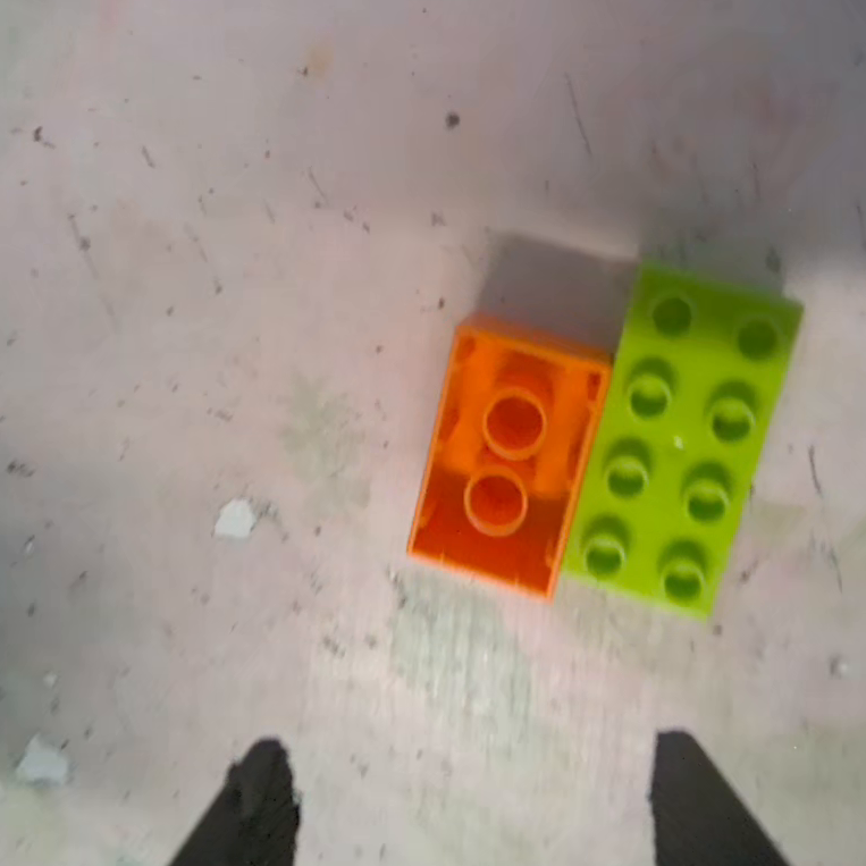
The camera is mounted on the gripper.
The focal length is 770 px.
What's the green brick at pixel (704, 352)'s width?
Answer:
3.2 centimeters
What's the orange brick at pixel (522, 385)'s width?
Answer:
3.2 centimeters
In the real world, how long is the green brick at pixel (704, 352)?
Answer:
6.3 centimeters
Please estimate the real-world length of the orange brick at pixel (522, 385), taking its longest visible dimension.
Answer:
5.1 centimeters
